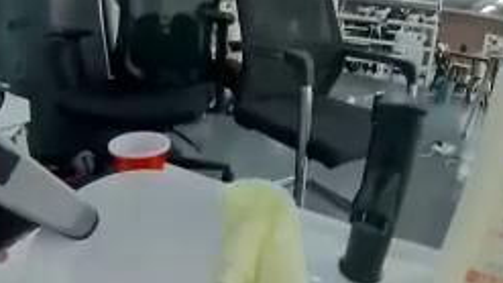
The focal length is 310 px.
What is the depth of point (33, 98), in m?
1.064
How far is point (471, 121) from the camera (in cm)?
248.1
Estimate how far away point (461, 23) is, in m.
5.938
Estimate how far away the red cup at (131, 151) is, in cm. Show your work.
True size ~ 7.0 cm
Opposite edges: (111, 153), (168, 150)
Size in pixels = sqrt((168 - 111)**2 + (153 - 150)**2) = 57 px
Distance = focal length * true size / size in pixels = 310 * 7.0 / 57 = 38.1 cm
